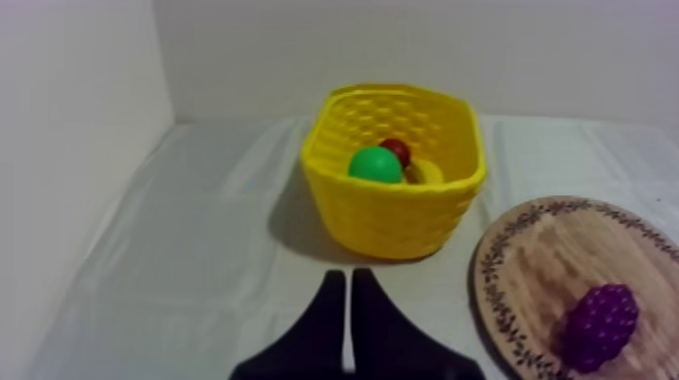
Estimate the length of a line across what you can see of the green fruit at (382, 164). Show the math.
Physical size ≈ 5.8 cm
Edge pixels: (351, 159), (400, 168)
Apparent size = √((400 - 351)² + (168 - 159)²) = 50 px
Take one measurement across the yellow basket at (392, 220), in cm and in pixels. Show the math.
Physical size ≈ 17.6 cm
Edge pixels: (302, 150), (477, 191)
Apparent size = √((477 - 302)² + (191 - 150)²) = 180 px
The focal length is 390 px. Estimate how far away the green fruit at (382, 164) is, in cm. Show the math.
Distance from the camera = focal length × physical size / apparent size = 390 × 5.8 / 50 = 45.2 cm
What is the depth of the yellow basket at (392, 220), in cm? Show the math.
Distance from the camera = focal length × physical size / apparent size = 390 × 17.6 / 180 = 38.1 cm
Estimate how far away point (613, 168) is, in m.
0.51
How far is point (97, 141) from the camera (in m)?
0.49
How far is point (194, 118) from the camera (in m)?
0.75
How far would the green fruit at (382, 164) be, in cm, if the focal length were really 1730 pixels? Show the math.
Distance from the camera = focal length × physical size / apparent size = 1730 × 5.8 / 50 = 200.7 cm
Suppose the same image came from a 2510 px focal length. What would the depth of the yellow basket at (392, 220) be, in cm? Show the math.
Distance from the camera = focal length × physical size / apparent size = 2510 × 17.6 / 180 = 245.4 cm
